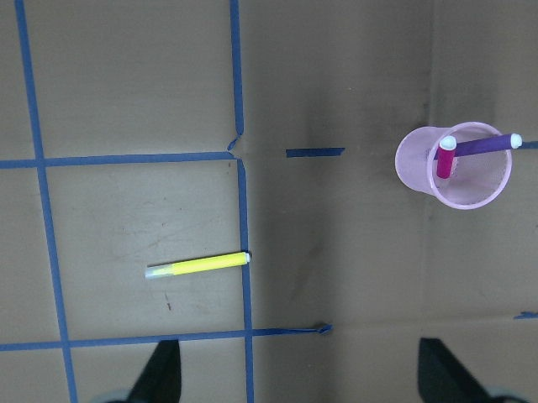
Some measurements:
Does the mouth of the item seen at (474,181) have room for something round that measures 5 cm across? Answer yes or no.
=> Yes
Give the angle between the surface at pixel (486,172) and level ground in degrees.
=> 86 degrees
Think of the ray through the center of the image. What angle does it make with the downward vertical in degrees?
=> 11 degrees
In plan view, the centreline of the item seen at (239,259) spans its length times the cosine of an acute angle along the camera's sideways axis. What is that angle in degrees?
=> 8 degrees
